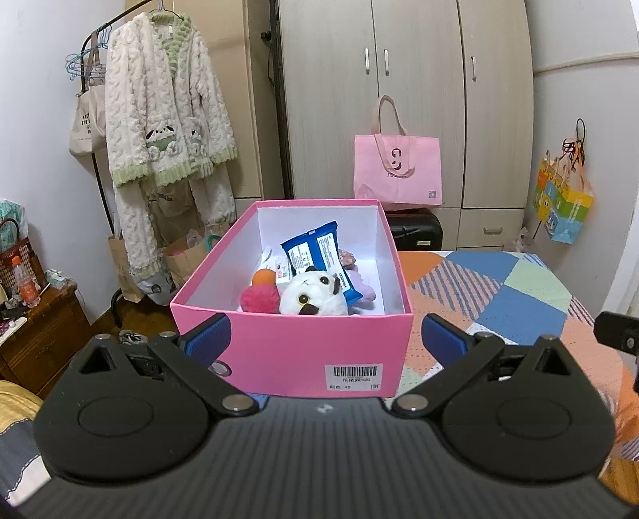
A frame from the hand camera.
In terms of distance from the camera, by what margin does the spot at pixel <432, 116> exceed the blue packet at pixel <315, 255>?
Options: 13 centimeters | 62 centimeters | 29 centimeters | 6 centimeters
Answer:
62 centimeters
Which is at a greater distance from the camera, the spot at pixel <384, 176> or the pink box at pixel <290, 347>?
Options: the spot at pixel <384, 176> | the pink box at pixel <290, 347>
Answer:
the spot at pixel <384, 176>
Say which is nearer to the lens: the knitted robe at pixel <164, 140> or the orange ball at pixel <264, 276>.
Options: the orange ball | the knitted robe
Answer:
the orange ball
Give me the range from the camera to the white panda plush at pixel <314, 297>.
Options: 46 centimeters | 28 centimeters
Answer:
28 centimeters
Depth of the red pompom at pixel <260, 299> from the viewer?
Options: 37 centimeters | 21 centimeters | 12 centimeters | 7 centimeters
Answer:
37 centimeters
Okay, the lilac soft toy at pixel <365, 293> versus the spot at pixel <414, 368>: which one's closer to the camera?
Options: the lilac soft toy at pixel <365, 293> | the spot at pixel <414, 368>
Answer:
the spot at pixel <414, 368>
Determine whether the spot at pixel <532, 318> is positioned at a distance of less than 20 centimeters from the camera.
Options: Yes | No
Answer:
No
